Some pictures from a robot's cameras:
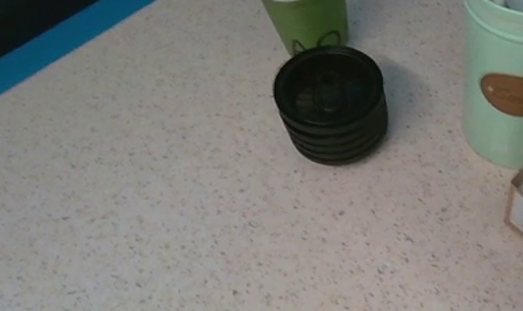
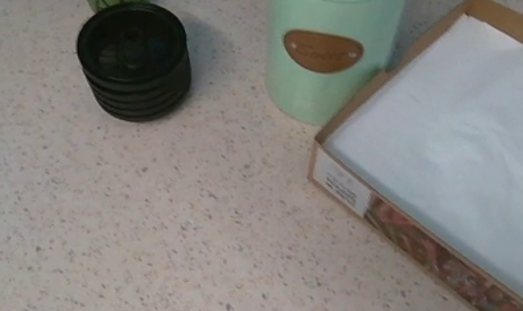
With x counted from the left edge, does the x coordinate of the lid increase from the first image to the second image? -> no
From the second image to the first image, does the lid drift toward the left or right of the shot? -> right
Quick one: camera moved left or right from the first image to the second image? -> right
